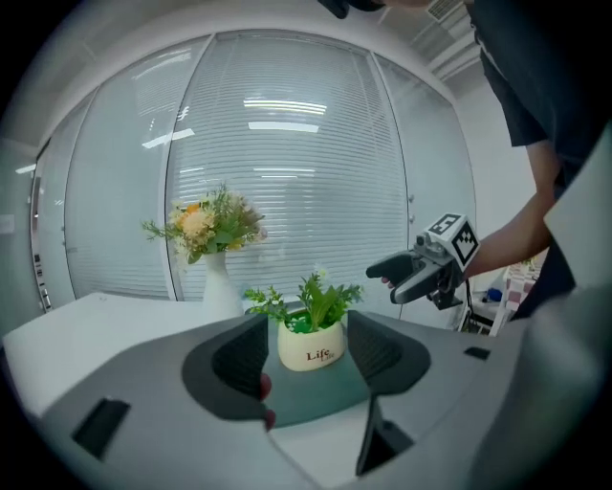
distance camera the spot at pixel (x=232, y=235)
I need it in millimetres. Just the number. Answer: 272
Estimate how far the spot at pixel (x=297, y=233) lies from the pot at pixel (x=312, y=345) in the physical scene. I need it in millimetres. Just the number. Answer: 374
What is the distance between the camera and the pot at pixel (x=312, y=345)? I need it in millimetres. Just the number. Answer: 185
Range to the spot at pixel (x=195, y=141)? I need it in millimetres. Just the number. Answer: 376
